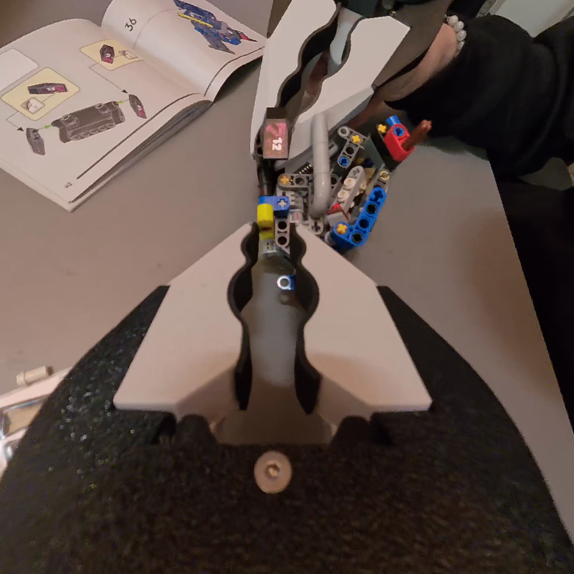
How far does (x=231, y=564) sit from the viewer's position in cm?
4.4

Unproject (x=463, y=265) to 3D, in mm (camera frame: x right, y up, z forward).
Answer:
(135, 18, 242)

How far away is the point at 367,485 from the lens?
5.2 centimetres

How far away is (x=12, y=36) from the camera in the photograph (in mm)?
189

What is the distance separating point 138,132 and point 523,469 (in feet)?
0.727

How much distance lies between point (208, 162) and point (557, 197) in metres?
0.328

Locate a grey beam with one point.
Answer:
(284, 232)

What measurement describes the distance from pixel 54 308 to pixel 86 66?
16.1 cm

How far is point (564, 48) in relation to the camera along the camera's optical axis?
263mm

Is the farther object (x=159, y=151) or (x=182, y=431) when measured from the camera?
(x=159, y=151)

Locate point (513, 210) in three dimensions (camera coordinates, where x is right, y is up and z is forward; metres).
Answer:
(0.218, 0.076, 0.302)

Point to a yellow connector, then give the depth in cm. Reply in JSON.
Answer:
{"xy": [264, 216], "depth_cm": 13.7}

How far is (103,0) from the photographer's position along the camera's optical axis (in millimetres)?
233

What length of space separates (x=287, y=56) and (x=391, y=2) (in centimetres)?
6.4

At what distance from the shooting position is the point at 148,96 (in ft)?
0.623

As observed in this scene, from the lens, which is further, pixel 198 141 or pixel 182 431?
pixel 198 141

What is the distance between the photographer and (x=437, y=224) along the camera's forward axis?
0.827 feet

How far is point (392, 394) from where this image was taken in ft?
0.227

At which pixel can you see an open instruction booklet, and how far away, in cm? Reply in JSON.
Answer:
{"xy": [79, 98], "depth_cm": 17.5}
